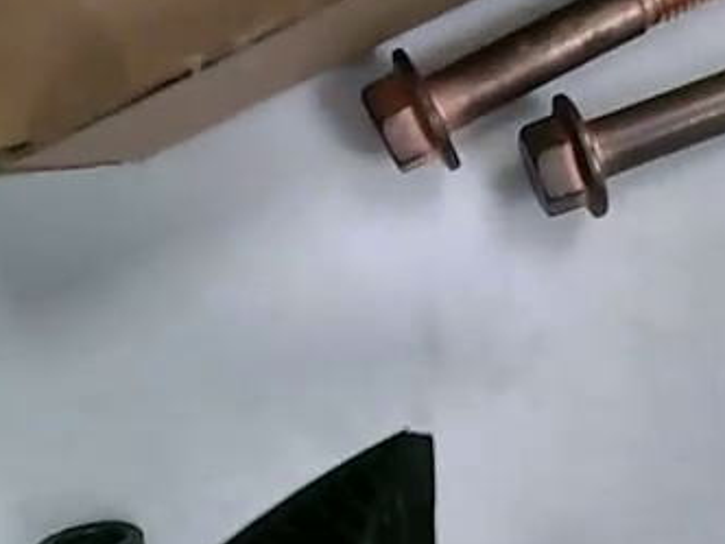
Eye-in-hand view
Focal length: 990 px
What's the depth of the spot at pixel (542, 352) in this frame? The depth is 16.0 cm.
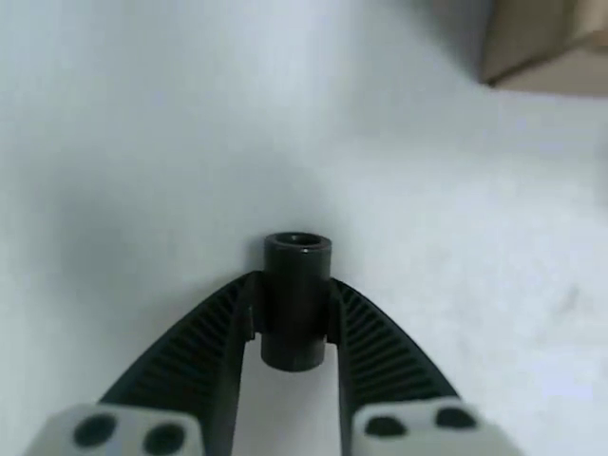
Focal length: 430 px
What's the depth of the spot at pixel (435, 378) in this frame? The depth is 9.0 cm.
